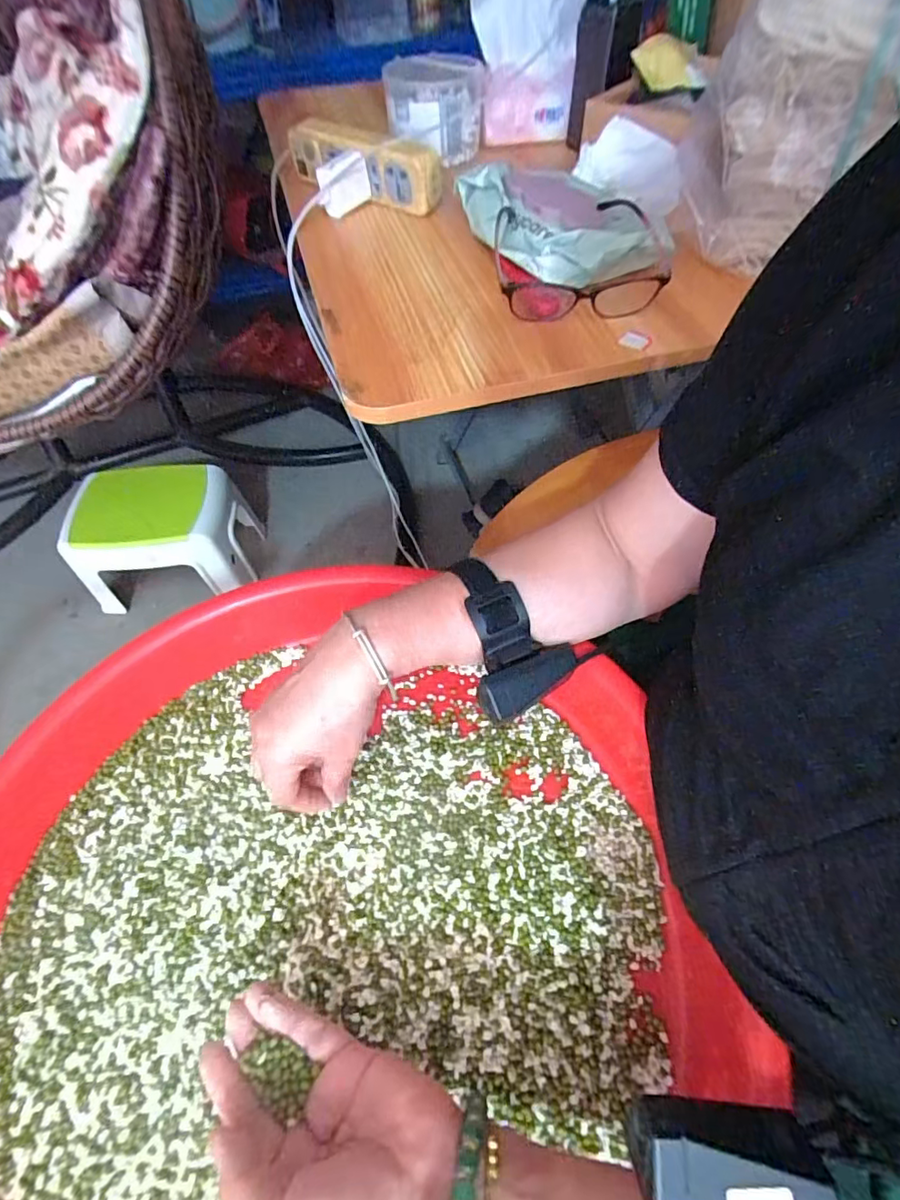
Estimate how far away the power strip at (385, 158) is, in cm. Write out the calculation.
Opposite edges: (288, 138), (442, 188)
Actual size ≈ 17.9 cm
Apparent size = √((442 − 288)² + (188 − 138)²) = 162 px
Focal length ≈ 540 px
Depth = focal length × actual size ÷ apparent size = 540 × 17.9 ÷ 162 = 59.7 cm
